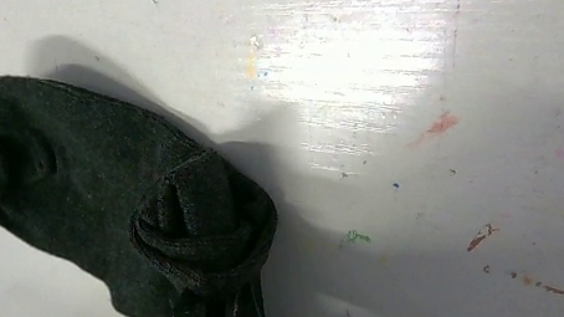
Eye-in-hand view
### Which way should I jog the tool to line it up with the sock at (81,170), left or right?
[1] right
[2] left
2

### What's the camera's distance to the sock at (81,170)?
[1] 18 cm
[2] 11 cm
1

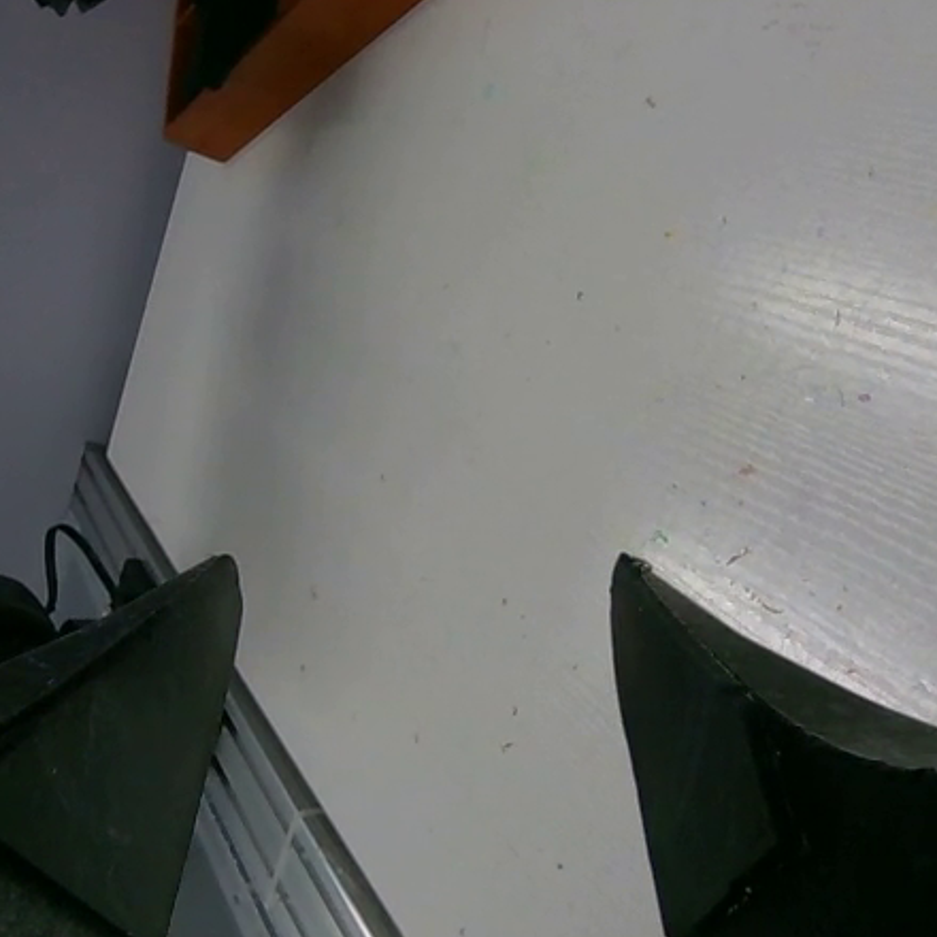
### Which way should I jog the tool to line it up with the orange-brown wooden organizer tray at (333,9), left or right?
[1] left
[2] right
1

### What's the camera's distance to the orange-brown wooden organizer tray at (333,9)?
[1] 46 cm
[2] 23 cm
[3] 32 cm
[4] 16 cm
1

